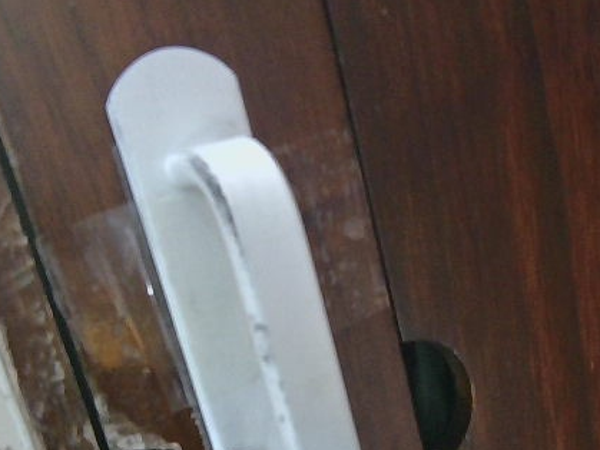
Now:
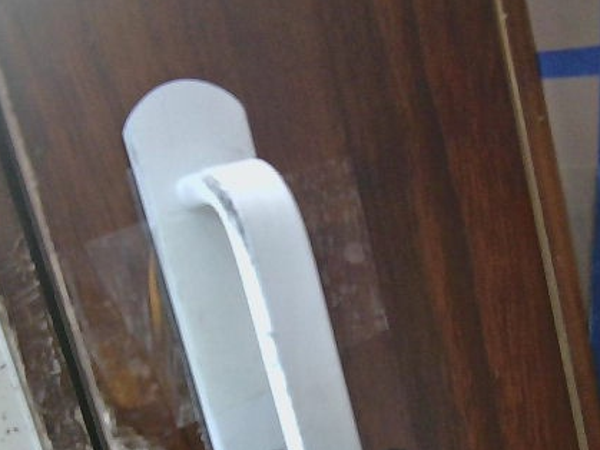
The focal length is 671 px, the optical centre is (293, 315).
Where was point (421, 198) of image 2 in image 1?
[513, 149]
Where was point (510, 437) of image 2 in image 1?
out of view
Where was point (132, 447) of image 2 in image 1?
moved
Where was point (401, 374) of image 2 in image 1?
[482, 369]
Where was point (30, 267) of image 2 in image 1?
[21, 241]
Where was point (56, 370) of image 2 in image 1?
[59, 376]
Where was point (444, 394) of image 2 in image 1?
[531, 392]
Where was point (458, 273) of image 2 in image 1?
[553, 243]
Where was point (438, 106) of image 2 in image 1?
[538, 31]
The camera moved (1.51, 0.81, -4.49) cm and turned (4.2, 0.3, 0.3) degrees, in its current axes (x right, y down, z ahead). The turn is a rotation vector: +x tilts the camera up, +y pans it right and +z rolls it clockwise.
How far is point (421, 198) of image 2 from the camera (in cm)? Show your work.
Same point in image 1: (513, 149)
Lens distortion: small
Corrected for the turn = (513, 149) rotated by (-4.2, -0.3, -0.3) degrees = (505, 199)
Shift in x = 505 - 421 = 84 px
Pixels from centre = 505 - 293 = 212 px
Depth = (focal length · move right - pixels from centre · move ahead) / shift = (671 · 1.51 - 212 · (-4.49)) / 84 = (1013.21 - (-951.88)) / 84 = 1965.09 / 84 = 23.4 cm
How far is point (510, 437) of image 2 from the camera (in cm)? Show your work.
Same point in image 1: out of view, so can't triangulate
Depth by eye ≈ 25.5 cm
